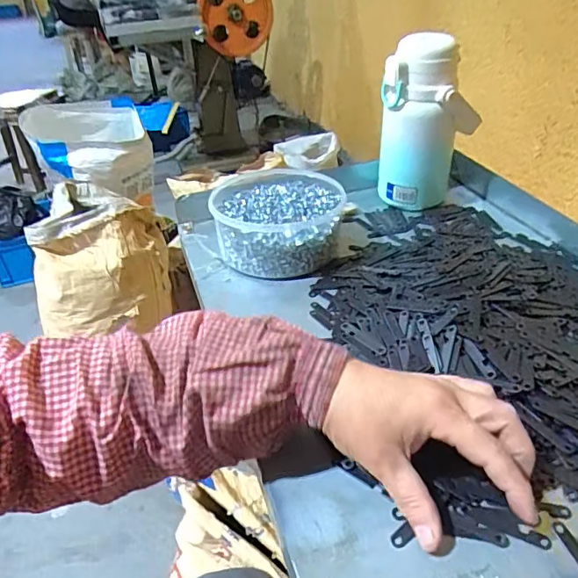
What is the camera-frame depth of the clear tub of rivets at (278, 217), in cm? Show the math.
Edge pixels: (208, 202), (347, 202)
Physical size parallel to the image plane ≈ 16.3 cm
Size in the image = 347 − 208 = 139 px
Focal length ≈ 510 px
Distance = focal length × physical size / size in the image = 510 × 16.3 / 139 = 59.8 cm
